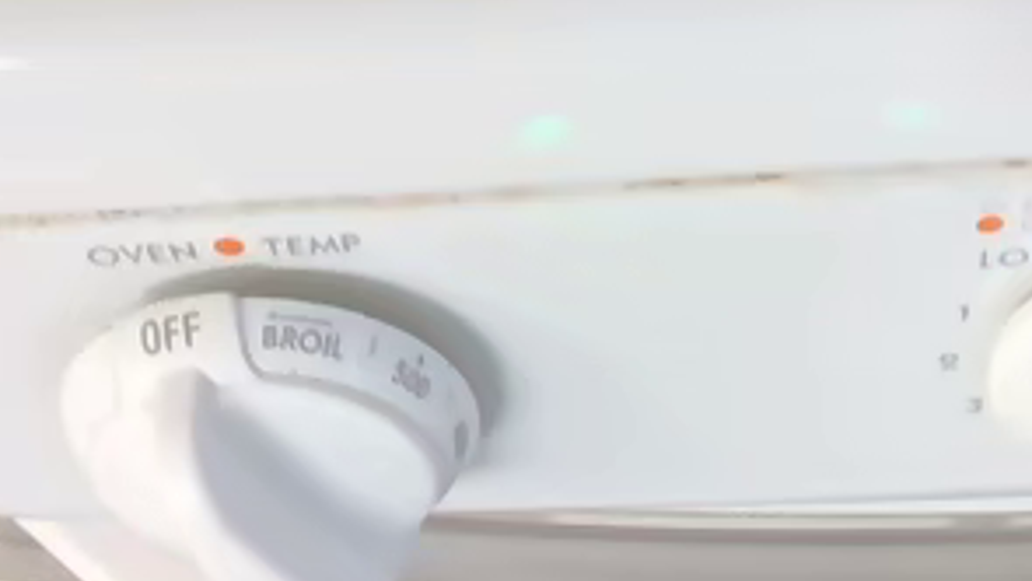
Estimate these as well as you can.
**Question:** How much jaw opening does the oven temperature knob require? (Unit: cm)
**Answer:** Around 5 cm across.

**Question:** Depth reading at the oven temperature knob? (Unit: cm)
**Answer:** Estimated at 29 cm.

